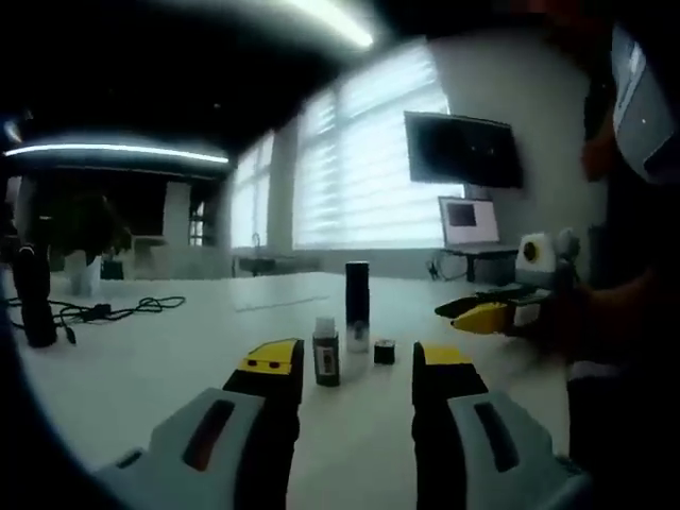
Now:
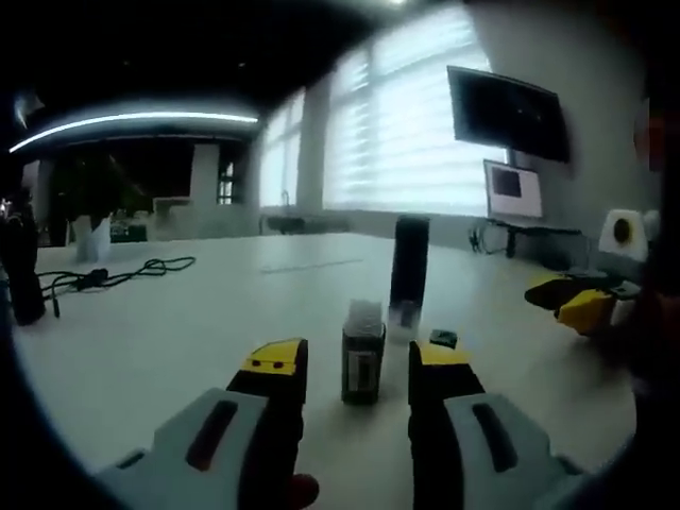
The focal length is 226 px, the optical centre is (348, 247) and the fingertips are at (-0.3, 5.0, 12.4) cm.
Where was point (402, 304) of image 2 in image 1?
[355, 323]
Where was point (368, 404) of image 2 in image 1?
[334, 391]
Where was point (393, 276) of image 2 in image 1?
[347, 304]
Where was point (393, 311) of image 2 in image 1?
[350, 329]
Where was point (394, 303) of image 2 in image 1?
[350, 323]
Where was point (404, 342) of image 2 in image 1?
[360, 351]
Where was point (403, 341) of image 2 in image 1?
[359, 351]
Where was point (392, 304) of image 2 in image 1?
[348, 324]
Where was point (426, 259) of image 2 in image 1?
[369, 289]
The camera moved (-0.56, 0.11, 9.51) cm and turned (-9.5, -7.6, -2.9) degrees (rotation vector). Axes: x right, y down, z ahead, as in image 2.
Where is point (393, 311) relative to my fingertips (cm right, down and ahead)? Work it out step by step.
In image 1: (350, 329)
Lens distortion: too large to triangulate
Estimated depth ≈ 20.1 cm
Right of the camera ≈ 4.2 cm
Down from the camera ≈ 6.0 cm
Offset = (right, down, depth) − fingertips = (4.2, 6.0, 20.1) − (-0.3, 5.0, 12.4) = (4.5, 1.0, 7.7) cm
Would the fingertips close on that exact spot? no
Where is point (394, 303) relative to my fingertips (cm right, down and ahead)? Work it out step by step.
In image 1: (350, 323)
Lens distortion: too large to triangulate
Estimated depth ≈ 19.9 cm
Right of the camera ≈ 4.2 cm
Down from the camera ≈ 5.1 cm
Offset = (right, down, depth) − fingertips = (4.2, 5.1, 19.9) − (-0.3, 5.0, 12.4) = (4.5, 0.1, 7.5) cm
Would the fingertips close on that exact spot? no
